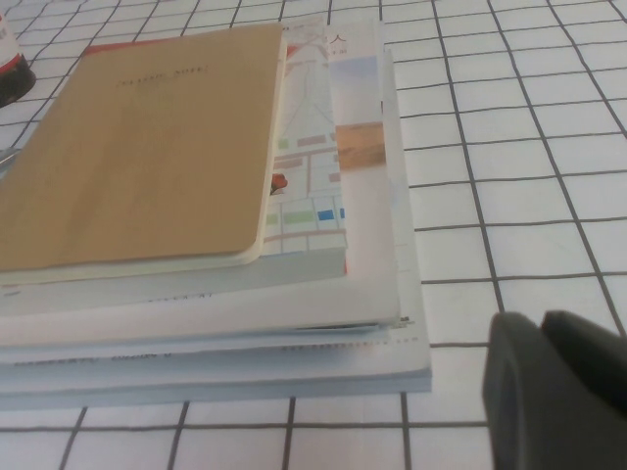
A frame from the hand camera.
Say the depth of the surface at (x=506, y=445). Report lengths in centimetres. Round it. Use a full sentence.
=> From where the picture was taken, the surface at (x=506, y=445) is about 9 centimetres away.
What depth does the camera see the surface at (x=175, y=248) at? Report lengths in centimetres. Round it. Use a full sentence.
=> The surface at (x=175, y=248) has a depth from the camera of 28 centimetres.
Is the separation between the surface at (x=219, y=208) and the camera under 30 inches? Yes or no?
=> Yes
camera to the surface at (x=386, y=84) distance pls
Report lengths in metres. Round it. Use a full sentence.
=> The camera sees the surface at (x=386, y=84) at a depth of 0.45 metres.
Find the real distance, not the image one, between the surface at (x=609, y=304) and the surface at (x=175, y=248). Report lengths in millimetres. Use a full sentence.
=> Taking depth into account, the surface at (x=609, y=304) and the surface at (x=175, y=248) are 207 millimetres apart.
